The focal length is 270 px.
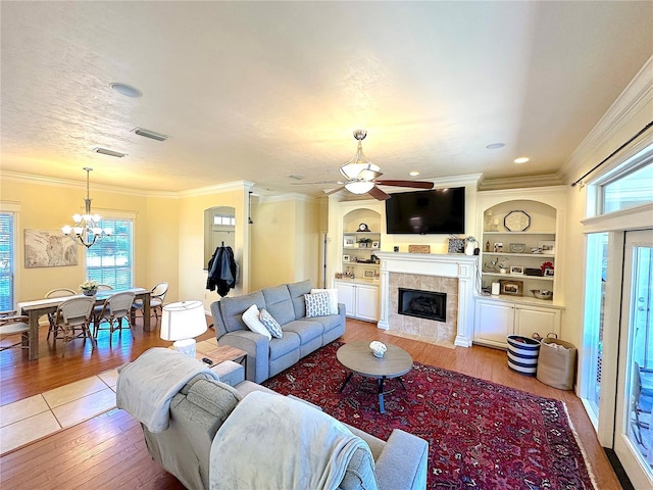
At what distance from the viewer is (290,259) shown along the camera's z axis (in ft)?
21.9

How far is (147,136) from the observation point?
9.50 feet

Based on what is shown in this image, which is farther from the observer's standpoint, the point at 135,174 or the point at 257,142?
the point at 135,174

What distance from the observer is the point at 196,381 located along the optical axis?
4.90ft

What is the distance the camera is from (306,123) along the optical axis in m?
2.52

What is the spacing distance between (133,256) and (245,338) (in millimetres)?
4780

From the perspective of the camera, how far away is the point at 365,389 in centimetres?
311

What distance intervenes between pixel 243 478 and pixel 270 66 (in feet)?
7.08

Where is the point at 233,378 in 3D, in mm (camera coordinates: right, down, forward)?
(-761, 1085, 2229)

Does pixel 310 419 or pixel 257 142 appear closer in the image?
pixel 310 419

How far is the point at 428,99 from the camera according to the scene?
6.85ft

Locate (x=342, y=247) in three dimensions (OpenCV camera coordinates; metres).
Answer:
(0.36, 0.06, 6.21)

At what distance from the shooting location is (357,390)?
3090mm

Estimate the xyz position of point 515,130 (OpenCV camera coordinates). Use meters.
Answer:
(1.81, -1.10, 2.61)

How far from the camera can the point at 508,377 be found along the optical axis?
3.46 metres

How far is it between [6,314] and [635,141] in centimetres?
754

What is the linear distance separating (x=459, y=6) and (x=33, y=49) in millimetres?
2329

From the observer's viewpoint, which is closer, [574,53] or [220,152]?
[574,53]

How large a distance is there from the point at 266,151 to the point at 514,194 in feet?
12.6

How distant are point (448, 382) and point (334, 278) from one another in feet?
10.6

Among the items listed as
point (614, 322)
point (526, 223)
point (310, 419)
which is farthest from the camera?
point (526, 223)

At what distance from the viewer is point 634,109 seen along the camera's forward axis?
194 centimetres

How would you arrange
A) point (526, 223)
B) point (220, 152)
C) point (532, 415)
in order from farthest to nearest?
1. point (526, 223)
2. point (220, 152)
3. point (532, 415)
